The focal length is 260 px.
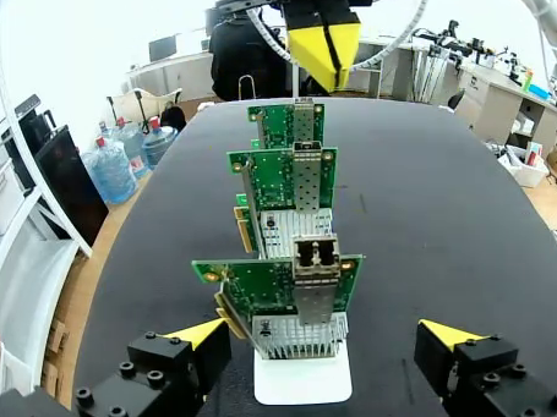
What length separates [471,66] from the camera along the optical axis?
1.38m

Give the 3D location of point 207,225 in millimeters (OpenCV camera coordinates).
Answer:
(-91, 20, 319)

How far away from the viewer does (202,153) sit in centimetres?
45.3

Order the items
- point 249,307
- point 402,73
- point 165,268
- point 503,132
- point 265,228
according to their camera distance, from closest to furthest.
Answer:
1. point 249,307
2. point 265,228
3. point 165,268
4. point 503,132
5. point 402,73

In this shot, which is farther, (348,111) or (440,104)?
(440,104)

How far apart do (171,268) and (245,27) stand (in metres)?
1.87

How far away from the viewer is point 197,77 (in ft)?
9.05

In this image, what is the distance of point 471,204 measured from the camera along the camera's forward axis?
1.001ft

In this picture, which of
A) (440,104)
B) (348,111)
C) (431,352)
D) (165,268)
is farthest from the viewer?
(440,104)

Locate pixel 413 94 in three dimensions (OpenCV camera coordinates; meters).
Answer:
(1.325, -1.215, 2.207)

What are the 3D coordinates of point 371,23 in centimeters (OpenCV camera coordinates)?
(87.8, -201.9, 211.0)

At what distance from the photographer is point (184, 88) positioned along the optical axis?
9.352 feet

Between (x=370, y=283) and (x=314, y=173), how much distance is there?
0.15 meters

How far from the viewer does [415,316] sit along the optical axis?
0.20 metres

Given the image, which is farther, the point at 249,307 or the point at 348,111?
the point at 348,111

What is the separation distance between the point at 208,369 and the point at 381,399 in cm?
16.4

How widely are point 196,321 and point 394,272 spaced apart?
0.21 metres

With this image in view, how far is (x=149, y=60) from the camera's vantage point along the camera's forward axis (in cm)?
210.8

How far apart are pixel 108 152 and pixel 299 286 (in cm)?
182.7

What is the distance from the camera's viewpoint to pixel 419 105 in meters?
0.59

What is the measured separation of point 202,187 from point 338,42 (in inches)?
11.65

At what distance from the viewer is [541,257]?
8.55 inches

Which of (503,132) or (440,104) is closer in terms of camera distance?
(503,132)
